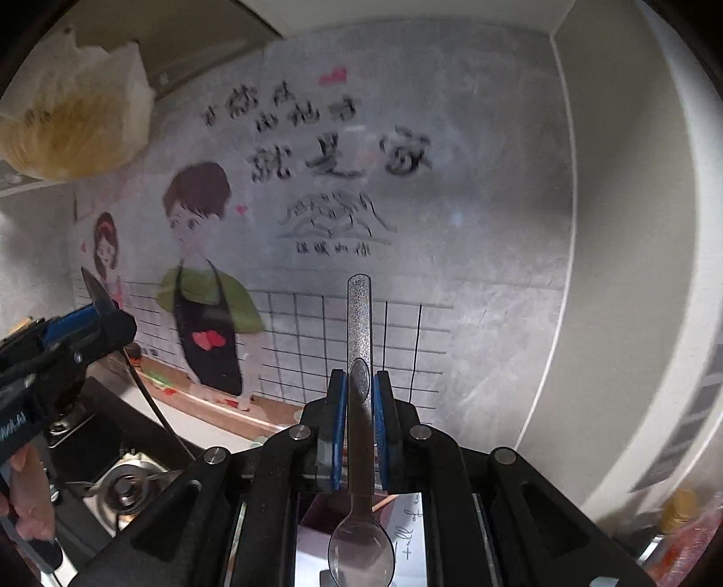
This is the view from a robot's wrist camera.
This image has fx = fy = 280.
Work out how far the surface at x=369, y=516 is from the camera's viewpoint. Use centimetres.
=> 10.1
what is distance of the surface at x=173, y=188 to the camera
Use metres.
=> 0.362
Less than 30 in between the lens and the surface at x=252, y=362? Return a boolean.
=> true
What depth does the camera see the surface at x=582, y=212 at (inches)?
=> 8.9
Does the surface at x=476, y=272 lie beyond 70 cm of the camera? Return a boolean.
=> false
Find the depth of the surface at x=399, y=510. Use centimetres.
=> 34.8
